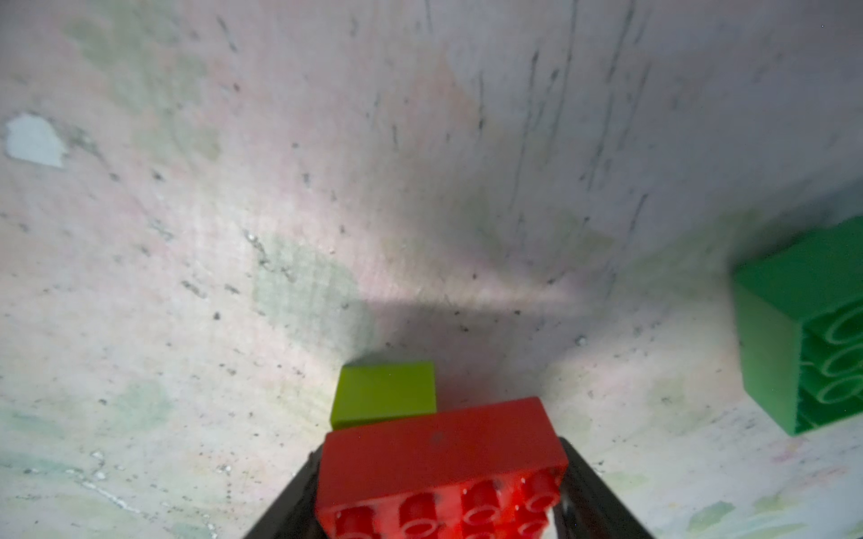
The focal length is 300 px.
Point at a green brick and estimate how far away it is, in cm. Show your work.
Location: (388, 391)
Opposite edges: (335, 398), (435, 392)
Apparent size = √((435 − 335)² + (398 − 392)²) = 100 px
Physical size ≈ 2.8 cm
Distance = focal length × physical size / apparent size = 300 × 2.8 / 100 = 8.4 cm
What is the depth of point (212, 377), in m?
0.09
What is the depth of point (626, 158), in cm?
6.5
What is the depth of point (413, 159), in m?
0.06
